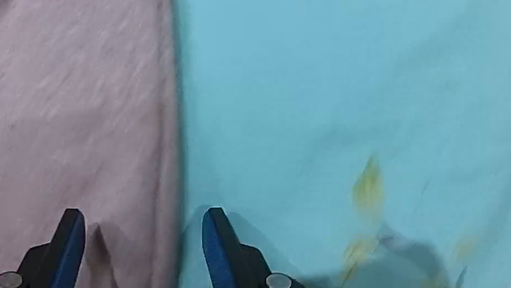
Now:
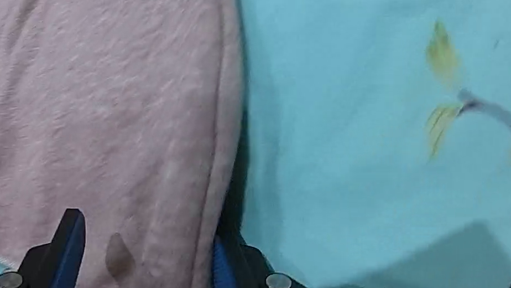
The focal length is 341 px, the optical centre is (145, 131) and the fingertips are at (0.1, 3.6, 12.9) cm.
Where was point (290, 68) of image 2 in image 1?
[222, 181]
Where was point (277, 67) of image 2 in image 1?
[208, 183]
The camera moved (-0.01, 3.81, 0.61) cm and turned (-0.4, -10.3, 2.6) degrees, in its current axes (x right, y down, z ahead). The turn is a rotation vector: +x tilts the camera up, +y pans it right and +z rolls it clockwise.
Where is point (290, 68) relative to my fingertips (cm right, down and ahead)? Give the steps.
In image 1: (222, 181)
Lens distortion: noticeable, but triangulation still works here
Corrected for the turn = (222, 181) rotated by (0.4, 10.3, -2.6) degrees = (292, 176)
Shift in y = 176 − 68 = 108 px
Pixels from centre = 176 − 131 = 45 px
Depth = (focal length × move down − pixels from centre × move ahead) / shift = (341 × 3.81 − 45 × 0.61) / 108 = (1299.21 − 27.45) / 108 = 1271.76 / 108 = 11.8 cm
Right of the camera ≈ 5.4 cm
Down from the camera ≈ -2.4 cm
From the fingertips = (right, down, depth) − fingertips = (5.4, -2.4, 11.8) − (0.1, 3.6, 12.9) = (5.3, -6.0, -1.1) cm
Between the fingers? no
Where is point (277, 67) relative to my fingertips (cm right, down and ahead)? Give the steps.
In image 1: (208, 183)
Lens distortion: small
Corrected for the turn = (208, 183) rotated by (0.4, 10.3, -2.6) degrees = (277, 179)
Shift in y = 179 − 67 = 112 px
Pixels from centre = 179 − 131 = 48 px
Depth = (focal length × move down − pixels from centre × move ahead) / shift = (341 × 3.81 − 48 × 0.61) / 112 = (1299.21 − 29.28) / 112 = 1269.93 / 112 = 11.3 cm
Right of the camera ≈ 4.7 cm
Down from the camera ≈ -2.3 cm
From the fingertips = (right, down, depth) − fingertips = (4.7, -2.3, 11.3) − (0.1, 3.6, 12.9) = (4.6, -5.9, -1.6) cm
Between the fingers? no
